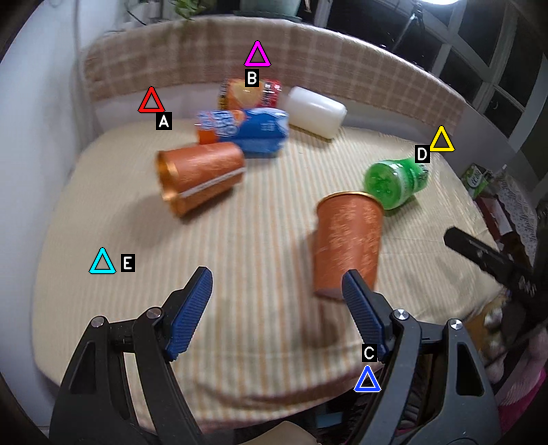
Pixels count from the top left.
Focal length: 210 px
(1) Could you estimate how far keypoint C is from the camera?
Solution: 14.6 cm.
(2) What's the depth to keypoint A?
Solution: 31.1 cm.
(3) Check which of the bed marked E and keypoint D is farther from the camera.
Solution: Keypoint D.
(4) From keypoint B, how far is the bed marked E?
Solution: 37.5 cm.
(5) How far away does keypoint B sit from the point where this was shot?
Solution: 28.1 cm.
